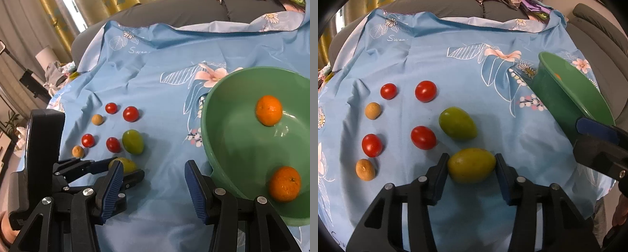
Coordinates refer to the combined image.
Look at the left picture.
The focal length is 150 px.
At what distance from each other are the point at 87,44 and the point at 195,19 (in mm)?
502

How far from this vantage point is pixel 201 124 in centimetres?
13.4

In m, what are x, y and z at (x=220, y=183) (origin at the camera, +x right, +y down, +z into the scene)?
(0.049, 0.044, 0.098)

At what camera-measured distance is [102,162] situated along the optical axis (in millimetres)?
203

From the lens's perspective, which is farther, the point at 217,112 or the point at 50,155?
the point at 217,112

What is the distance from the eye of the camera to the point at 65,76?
0.686 m

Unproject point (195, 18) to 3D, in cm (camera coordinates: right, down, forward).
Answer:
(15.0, -40.1, 43.0)

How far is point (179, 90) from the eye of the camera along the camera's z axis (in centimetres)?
29.7

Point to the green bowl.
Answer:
(228,152)

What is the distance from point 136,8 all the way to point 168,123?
557mm

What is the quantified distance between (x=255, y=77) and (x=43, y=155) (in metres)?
0.263

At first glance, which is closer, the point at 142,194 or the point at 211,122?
the point at 211,122

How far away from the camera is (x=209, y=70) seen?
0.276m

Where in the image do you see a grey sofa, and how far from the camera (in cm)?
[167, 13], 44.7 cm

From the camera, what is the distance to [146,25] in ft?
1.558

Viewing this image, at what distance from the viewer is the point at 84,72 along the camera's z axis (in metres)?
0.650

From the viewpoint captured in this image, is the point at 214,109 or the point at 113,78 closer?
the point at 214,109

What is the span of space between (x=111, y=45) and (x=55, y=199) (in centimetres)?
60.7

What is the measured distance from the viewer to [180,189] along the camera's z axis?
15.5 cm
